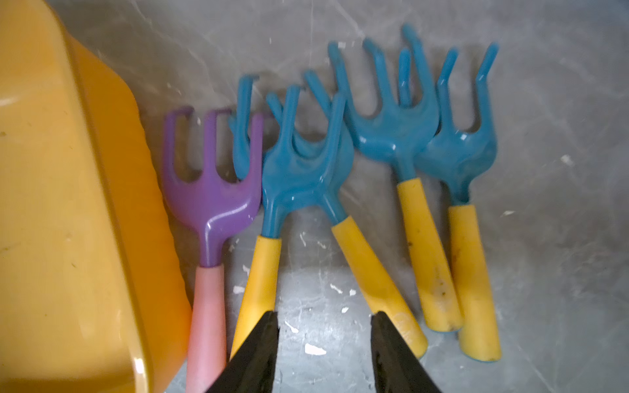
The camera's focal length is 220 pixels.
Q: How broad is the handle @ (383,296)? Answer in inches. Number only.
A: 0.9
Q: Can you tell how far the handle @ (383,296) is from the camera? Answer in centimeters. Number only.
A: 15.2
